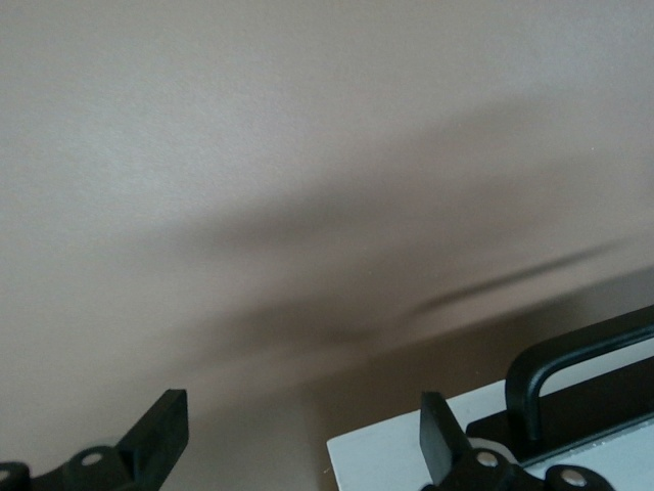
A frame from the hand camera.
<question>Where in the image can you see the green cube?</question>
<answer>I don't see the green cube anywhere in the frame.</answer>
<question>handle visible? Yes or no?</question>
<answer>yes</answer>
